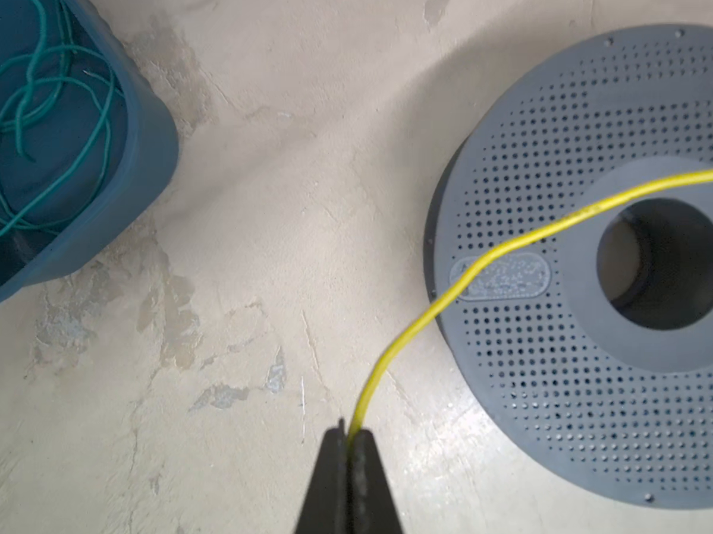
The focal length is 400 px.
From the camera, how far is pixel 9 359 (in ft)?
0.932

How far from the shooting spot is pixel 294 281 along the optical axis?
0.857 feet

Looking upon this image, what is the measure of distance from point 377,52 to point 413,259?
0.126m

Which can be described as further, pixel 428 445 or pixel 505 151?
pixel 428 445

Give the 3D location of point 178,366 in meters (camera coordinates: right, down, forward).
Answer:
(-0.119, 0.061, 0.273)

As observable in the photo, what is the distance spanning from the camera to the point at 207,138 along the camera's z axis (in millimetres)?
259

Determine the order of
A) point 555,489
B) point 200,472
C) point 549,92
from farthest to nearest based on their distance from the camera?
point 200,472 > point 555,489 > point 549,92

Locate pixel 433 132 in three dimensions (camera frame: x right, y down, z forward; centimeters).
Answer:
(4.8, -8.0, 24.6)

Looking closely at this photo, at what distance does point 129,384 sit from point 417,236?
21.3cm

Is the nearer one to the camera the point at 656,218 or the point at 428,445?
the point at 656,218

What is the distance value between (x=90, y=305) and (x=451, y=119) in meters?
0.268

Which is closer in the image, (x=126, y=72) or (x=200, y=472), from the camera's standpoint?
(x=126, y=72)

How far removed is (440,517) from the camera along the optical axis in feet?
0.867

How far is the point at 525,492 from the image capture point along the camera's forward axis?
10.17 inches

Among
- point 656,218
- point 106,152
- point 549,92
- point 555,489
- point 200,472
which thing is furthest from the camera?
point 200,472

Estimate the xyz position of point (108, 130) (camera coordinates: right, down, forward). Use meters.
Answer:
(-0.147, -0.076, 0.230)

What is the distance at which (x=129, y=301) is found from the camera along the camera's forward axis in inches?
10.73

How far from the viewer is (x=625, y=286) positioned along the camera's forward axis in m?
0.242

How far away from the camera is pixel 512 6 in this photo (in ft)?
0.773

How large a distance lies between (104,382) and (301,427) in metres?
0.138

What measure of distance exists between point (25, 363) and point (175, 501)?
0.451ft

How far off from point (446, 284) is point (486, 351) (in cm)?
3.3

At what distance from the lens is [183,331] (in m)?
0.271
